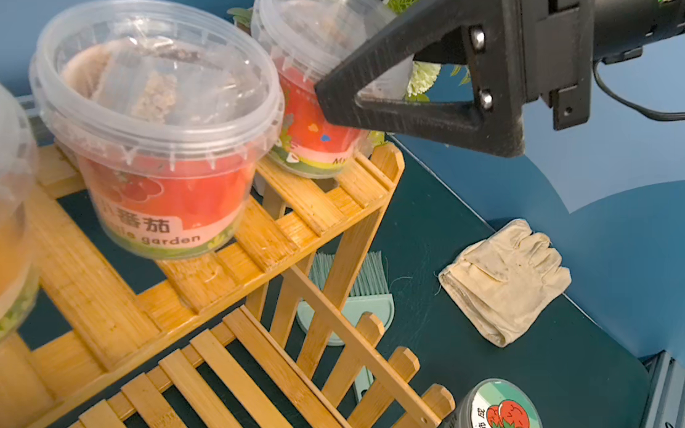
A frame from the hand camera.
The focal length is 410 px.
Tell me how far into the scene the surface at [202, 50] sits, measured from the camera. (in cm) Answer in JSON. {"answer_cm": 15.0}
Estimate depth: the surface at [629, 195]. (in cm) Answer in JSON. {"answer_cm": 52.7}
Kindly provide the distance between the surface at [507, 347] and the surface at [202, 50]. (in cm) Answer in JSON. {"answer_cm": 50.2}
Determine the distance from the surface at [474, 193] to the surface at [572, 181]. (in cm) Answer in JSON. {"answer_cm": 16.7}
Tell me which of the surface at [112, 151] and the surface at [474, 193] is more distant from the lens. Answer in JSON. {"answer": "surface at [474, 193]"}
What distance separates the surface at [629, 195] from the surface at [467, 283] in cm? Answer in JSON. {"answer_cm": 26.5}
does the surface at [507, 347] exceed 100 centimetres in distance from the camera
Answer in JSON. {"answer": false}
